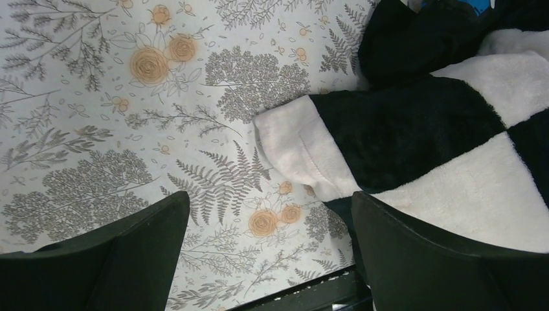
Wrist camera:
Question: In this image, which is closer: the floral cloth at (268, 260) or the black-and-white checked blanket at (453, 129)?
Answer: The black-and-white checked blanket

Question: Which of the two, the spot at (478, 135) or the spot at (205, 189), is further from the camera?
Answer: The spot at (205, 189)

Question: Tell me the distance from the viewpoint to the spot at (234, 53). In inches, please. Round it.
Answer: 13 inches

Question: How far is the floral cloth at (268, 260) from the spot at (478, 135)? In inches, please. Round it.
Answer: 12 inches

